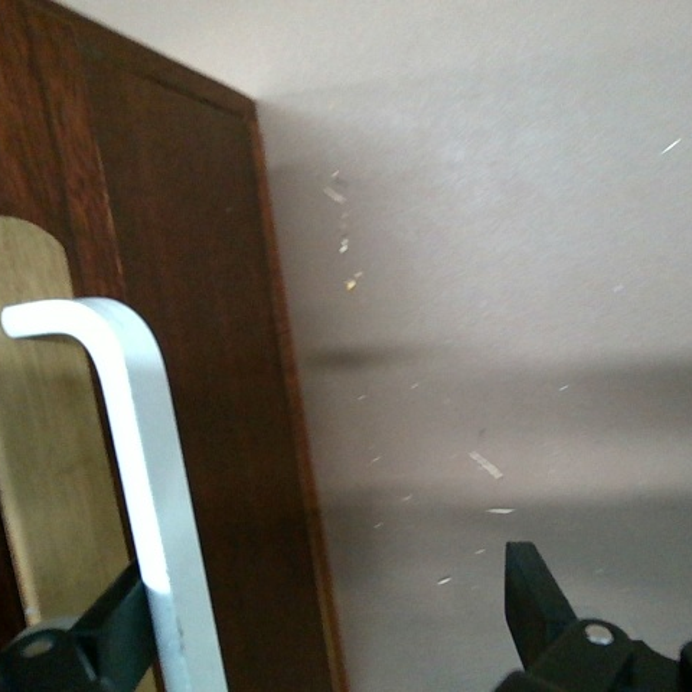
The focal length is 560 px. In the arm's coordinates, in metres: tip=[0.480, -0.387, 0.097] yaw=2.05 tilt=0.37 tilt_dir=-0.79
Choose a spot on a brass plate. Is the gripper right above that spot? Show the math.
Brass plate: pixel (19, 433)
Spot straight below the gripper: (434, 442)
Offset right in the picture ≈ -0.061 m
Offset up in the picture ≈ 0.050 m
Picture right, in the arm's axes = (cos(yaw), sin(yaw)) = (cos(2.05), sin(2.05)) = (-0.461, 0.887)
Picture up, in the arm's axes = (-sin(yaw), cos(yaw)) = (-0.887, -0.461)
Move = offset right × picture right + offset up × picture up = -0.061 × (-0.461, 0.887) + 0.050 × (-0.887, -0.461) = (-0.016, -0.077) m
New position = tip + move = (0.480, -0.387) + (-0.016, -0.077) = (0.464, -0.464) m
Length of the move = √((-0.016)² + (-0.077)²) = 0.079 m
Lined up (within 0.02 m)? 0.079 ≥ 0.02, so no
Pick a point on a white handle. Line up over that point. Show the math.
White handle: pixel (144, 475)
Spot straight below the gripper: (434, 442)
Offset right in the picture ≈ -0.028 m
Offset up in the picture ≈ 0.042 m, ignoring height (the point only appears below the landing spot because of the viewpoint)
Picture right, in the arm's axes = (cos(yaw), sin(yaw)) = (cos(2.05), sin(2.05)) = (-0.461, 0.887)
Picture up, in the arm's axes = (-sin(yaw), cos(yaw)) = (-0.887, -0.461)
Move = offset right × picture right + offset up × picture up = -0.028 × (-0.461, 0.887) + 0.042 × (-0.887, -0.461) = (-0.024, -0.044) m
New position = tip + move = (0.480, -0.387) + (-0.024, -0.044) = (0.456, -0.431) m
Length of the move = √((-0.024)² + (-0.044)²) = 0.050 m
Lined up to begin with (within 0.02 m)? 0.050 ≥ 0.02, so no
